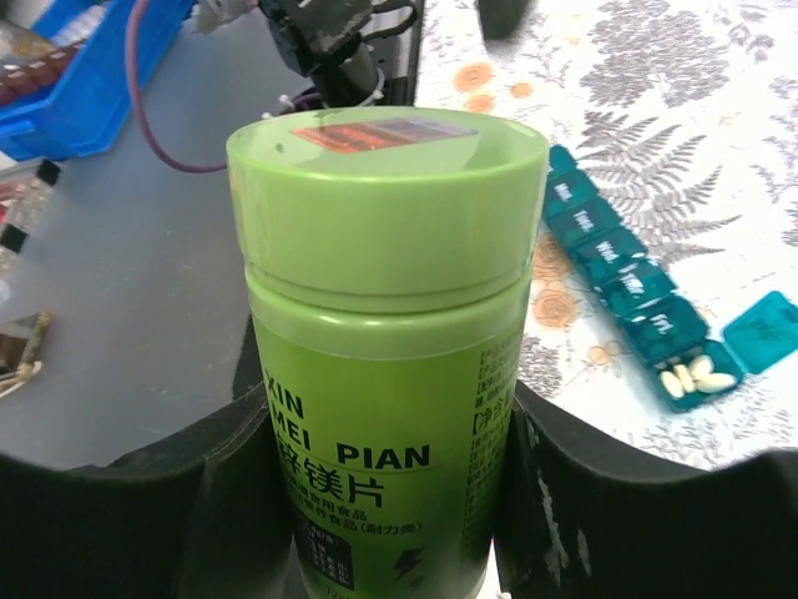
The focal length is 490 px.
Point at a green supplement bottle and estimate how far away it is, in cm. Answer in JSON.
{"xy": [387, 221], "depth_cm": 5.9}
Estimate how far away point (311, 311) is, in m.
0.07
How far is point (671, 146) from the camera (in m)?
0.35
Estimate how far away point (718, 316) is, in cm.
28.6
